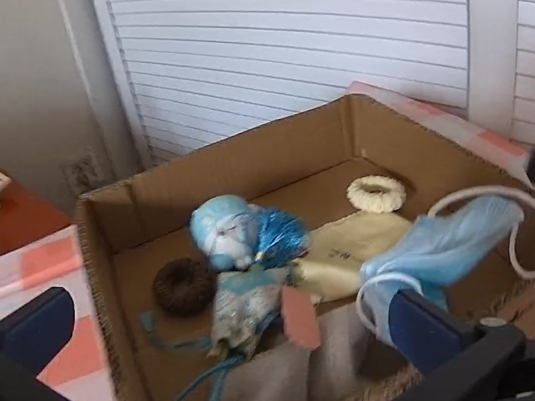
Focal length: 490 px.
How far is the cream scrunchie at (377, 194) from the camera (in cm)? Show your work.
Actual size ~ 4.6 cm
Edge pixels: (347, 192), (406, 196)
Apparent size = sqrt((406 - 347)**2 + (196 - 192)**2) = 59 px
Distance = focal length * actual size / apparent size = 490 * 4.6 / 59 = 38.2 cm
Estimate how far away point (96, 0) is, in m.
0.894
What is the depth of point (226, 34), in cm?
72.1
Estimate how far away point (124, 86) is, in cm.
99.2
